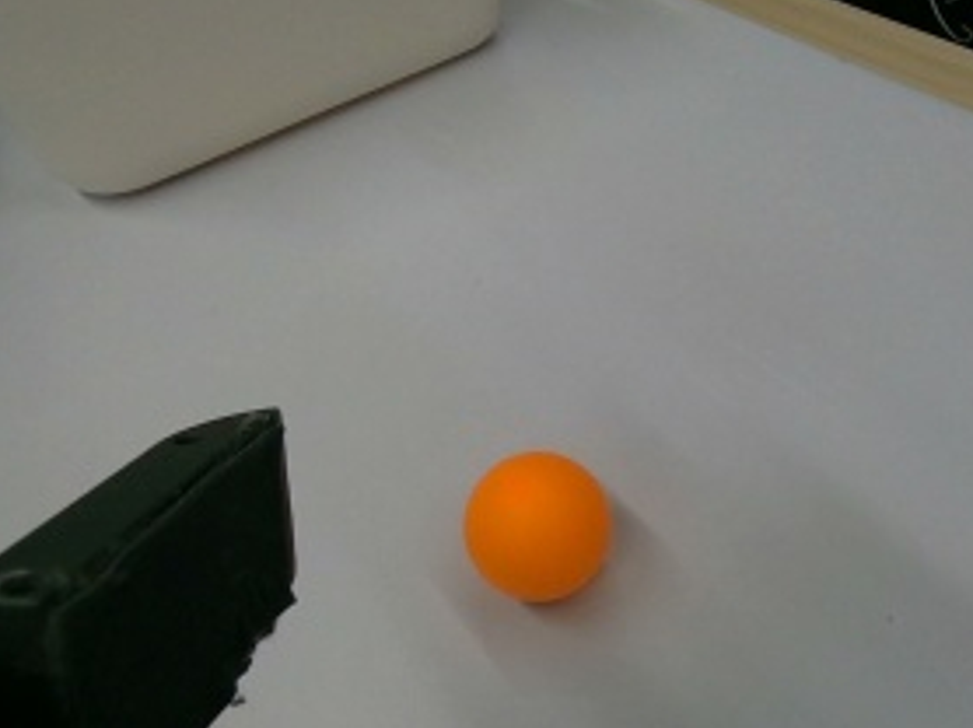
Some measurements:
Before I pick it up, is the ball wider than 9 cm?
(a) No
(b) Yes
a
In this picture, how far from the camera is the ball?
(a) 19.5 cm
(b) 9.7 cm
a
